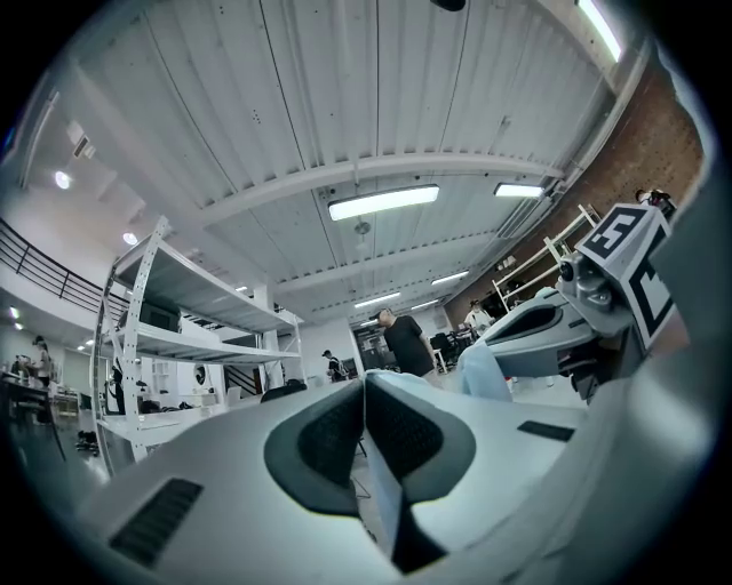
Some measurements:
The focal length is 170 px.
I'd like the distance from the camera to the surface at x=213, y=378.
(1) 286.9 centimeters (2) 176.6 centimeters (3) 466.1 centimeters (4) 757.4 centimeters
(1) 286.9 centimeters

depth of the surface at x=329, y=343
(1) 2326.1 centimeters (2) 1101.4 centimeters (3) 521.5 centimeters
(3) 521.5 centimeters

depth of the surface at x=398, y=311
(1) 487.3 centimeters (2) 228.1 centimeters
(1) 487.3 centimeters

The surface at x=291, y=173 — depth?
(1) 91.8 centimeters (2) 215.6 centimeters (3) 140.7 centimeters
(3) 140.7 centimeters

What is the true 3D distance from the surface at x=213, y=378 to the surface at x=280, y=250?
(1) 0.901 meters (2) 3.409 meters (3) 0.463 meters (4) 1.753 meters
(2) 3.409 meters

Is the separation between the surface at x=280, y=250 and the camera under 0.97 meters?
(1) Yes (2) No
(2) No

